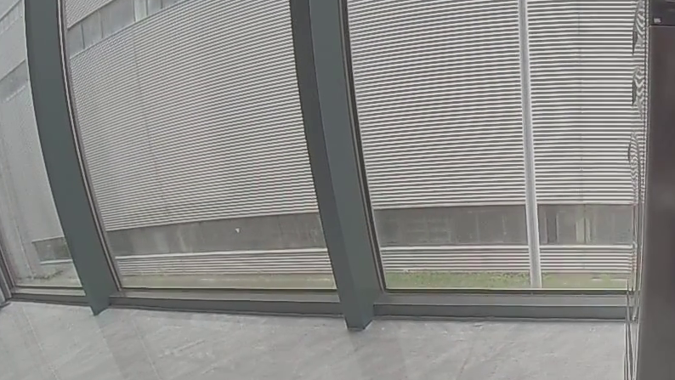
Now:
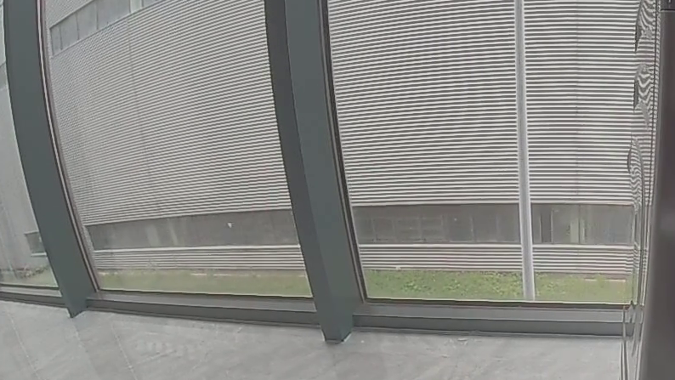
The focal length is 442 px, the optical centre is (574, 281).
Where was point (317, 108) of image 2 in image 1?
[337, 109]
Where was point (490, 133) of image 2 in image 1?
[500, 130]
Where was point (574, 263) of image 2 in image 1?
[580, 263]
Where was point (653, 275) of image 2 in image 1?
[647, 253]
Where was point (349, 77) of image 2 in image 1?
[364, 78]
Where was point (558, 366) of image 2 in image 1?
[567, 346]
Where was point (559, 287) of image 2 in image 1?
[567, 274]
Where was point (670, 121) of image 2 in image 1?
[657, 115]
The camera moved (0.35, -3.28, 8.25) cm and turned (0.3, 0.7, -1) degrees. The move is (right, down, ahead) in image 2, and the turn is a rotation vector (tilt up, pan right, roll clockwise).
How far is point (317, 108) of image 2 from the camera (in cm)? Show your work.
Same point in image 1: (337, 109)
Lens distortion: too large to triangulate
Depth by eye ≈ 98.3 cm
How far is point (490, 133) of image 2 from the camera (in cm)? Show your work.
Same point in image 1: (500, 130)
Lens distortion: small
Corrected for the turn = (500, 130) rotated by (-0.3, -0.7, 1) degrees = (497, 131)
Parallax in x = 497 - 490 = 7 px, too small to triangulate
Depth by eye ≈ 107.4 cm
